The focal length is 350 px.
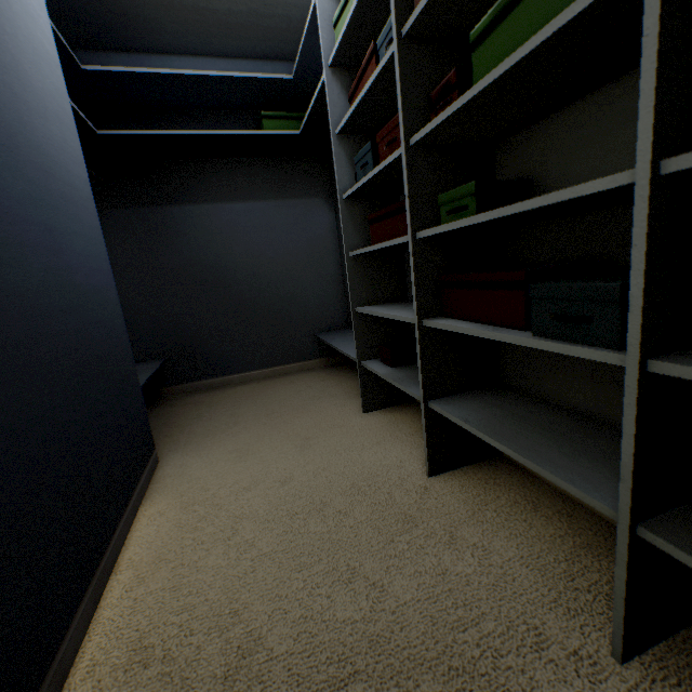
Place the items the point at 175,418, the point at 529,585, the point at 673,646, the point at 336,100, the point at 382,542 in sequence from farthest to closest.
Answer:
the point at 175,418
the point at 336,100
the point at 382,542
the point at 529,585
the point at 673,646

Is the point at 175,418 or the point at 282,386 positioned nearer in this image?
the point at 175,418

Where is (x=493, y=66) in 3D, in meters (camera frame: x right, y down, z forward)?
(0.34, -0.65, 0.81)

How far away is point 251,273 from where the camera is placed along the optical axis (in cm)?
291

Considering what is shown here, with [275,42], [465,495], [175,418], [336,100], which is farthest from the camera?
[275,42]

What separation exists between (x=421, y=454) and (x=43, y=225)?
158cm

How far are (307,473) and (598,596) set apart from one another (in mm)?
1019

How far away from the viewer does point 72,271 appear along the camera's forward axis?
1.17m

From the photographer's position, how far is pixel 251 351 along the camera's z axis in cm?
301

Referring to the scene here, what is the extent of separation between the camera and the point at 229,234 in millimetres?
2807

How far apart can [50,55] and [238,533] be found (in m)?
1.89

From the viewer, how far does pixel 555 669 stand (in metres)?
0.69

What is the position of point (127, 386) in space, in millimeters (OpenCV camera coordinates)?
(-941, 174, 1487)

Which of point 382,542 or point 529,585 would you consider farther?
point 382,542

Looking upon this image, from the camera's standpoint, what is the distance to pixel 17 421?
0.77 m

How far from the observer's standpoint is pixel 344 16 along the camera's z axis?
4.96ft

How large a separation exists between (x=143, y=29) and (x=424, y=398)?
2.92 m

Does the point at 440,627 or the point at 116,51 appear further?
the point at 116,51

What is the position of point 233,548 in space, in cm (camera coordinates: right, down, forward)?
(-36, 65, 111)

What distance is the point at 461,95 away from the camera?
931mm

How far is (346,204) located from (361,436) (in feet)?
3.96

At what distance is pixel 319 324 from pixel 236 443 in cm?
153

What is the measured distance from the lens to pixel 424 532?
1086 mm
